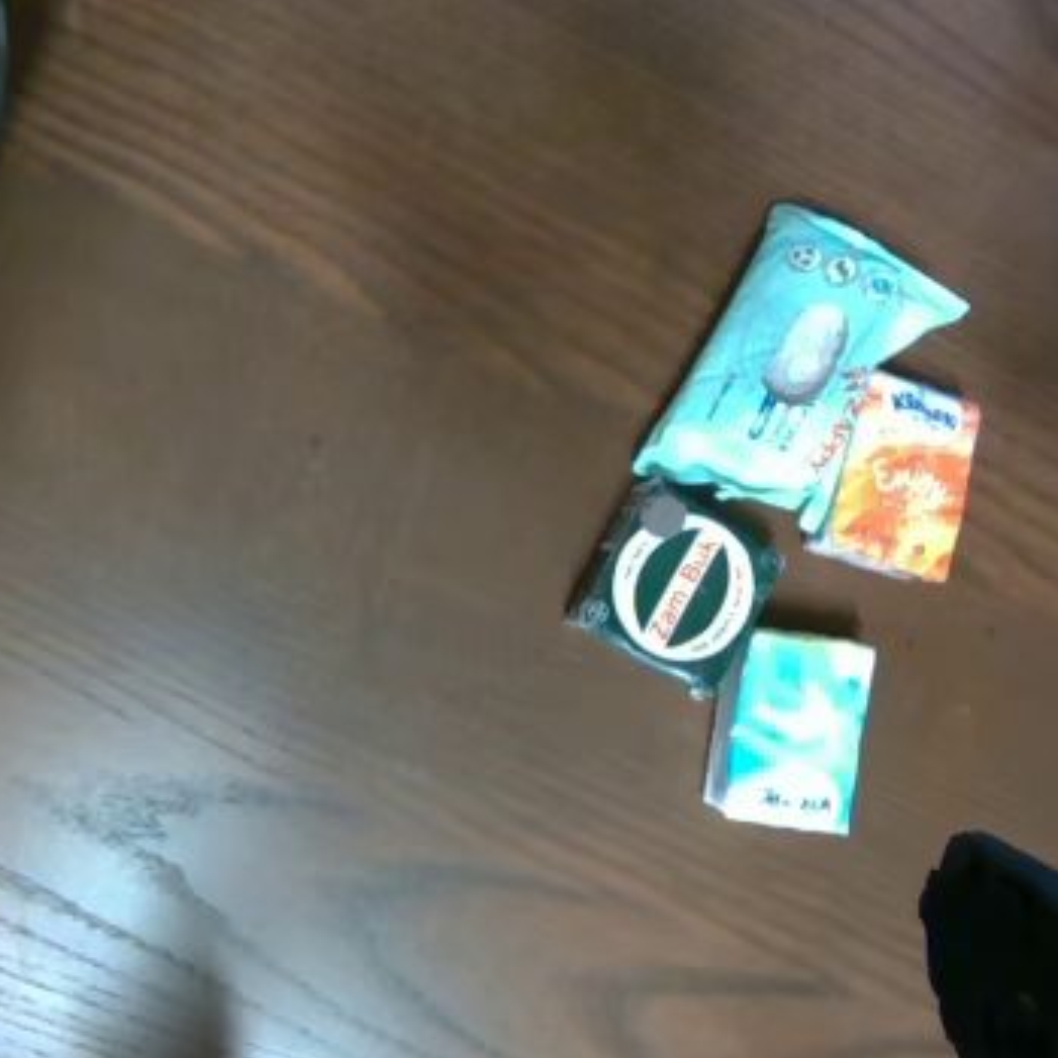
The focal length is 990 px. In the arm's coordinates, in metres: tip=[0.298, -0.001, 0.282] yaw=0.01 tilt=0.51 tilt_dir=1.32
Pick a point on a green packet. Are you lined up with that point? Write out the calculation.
Green packet: at (683, 574)
Going straight down, the gripper lands at: (333, 657)
Offset right in the image ≈ 0.131 m
Offset up in the image ≈ 0.035 m
Image right, in the arm's axes = (cos(yaw), sin(yaw)) = (cos(0.01), sin(0.01)) = (1.000, 0.010)
Image up, in the arm's axes = (-sin(yaw), cos(yaw)) = (-0.010, 1.000)
Move = offset right · image right + offset up · image up = 0.131 · (1.000, 0.010) + 0.035 · (-0.010, 1.000) = (0.131, 0.036) m
New position = tip + move = (0.298, -0.001) + (0.131, 0.036) = (0.429, 0.035) m
Length of the move = √(0.131² + 0.036²) = 0.136 m
Lined up (within 0.02 m)? 0.136 ≥ 0.02, so no
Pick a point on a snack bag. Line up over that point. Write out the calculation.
Snack bag: at (892, 529)
Going straight down, the gripper lands at: (333, 657)
Offset right in the image ≈ 0.214 m
Offset up in the image ≈ 0.053 m
Image right, in the arm's axes = (cos(yaw), sin(yaw)) = (cos(0.01), sin(0.01)) = (1.000, 0.010)
Image up, in the arm's axes = (-sin(yaw), cos(yaw)) = (-0.010, 1.000)
Move = offset right · image right + offset up · image up = 0.214 · (1.000, 0.010) + 0.053 · (-0.010, 1.000) = (0.213, 0.055) m
New position = tip + move = (0.298, -0.001) + (0.213, 0.055) = (0.511, 0.054) m
Length of the move = √(0.213² + 0.055²) = 0.220 m
Lined up before moving (within 0.02 m)? 0.220 ≥ 0.02, so no
